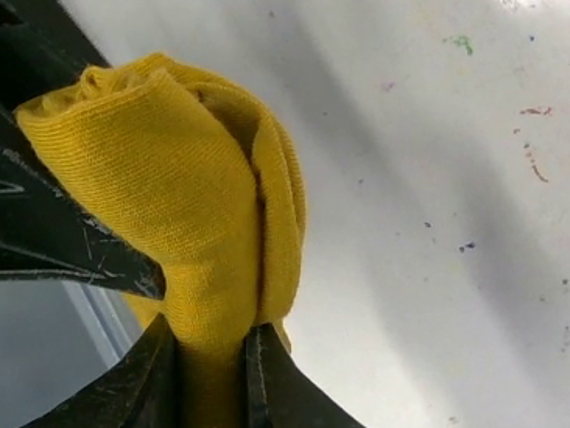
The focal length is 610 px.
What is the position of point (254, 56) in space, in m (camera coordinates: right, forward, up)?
(-0.013, 0.256, 0.064)

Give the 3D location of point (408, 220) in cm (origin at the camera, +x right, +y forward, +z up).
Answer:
(4.6, 23.2, -0.3)

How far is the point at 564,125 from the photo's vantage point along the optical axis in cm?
18.9

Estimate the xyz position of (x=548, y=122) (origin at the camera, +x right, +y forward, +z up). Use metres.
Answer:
(0.079, 0.191, 0.027)

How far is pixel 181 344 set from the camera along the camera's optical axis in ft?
0.408

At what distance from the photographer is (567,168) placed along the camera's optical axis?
19.2 cm

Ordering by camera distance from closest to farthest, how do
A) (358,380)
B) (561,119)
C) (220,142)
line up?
(220,142) → (561,119) → (358,380)

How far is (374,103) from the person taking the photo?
22.7 centimetres

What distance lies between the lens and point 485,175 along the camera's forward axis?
0.208 metres

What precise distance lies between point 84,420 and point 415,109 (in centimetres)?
16.9

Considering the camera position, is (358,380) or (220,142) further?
(358,380)

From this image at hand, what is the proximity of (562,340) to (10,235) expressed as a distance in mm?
176

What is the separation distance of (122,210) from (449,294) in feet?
0.503

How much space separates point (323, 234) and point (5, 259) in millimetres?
140

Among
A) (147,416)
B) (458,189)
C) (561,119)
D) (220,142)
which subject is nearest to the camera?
(147,416)

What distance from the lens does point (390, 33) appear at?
0.215 metres

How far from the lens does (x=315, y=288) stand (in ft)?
0.894

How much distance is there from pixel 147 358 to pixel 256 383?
0.022 m

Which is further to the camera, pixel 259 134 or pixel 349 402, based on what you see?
pixel 349 402

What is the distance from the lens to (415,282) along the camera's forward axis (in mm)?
239

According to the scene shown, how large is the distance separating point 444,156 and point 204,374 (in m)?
0.128

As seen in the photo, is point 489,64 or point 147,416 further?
point 489,64

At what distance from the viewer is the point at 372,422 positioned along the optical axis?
0.274 m
